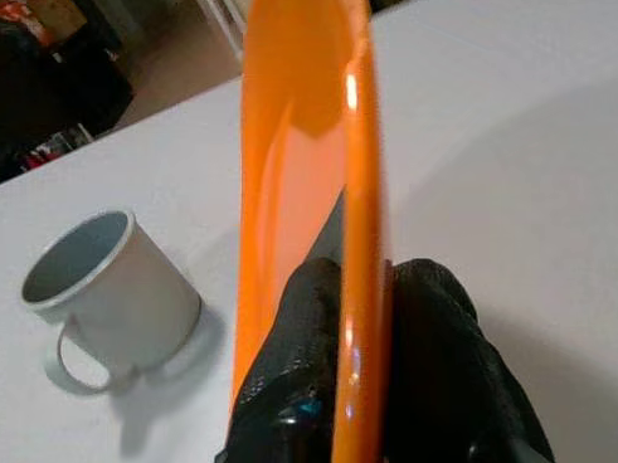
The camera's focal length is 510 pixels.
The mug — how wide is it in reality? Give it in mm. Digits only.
85
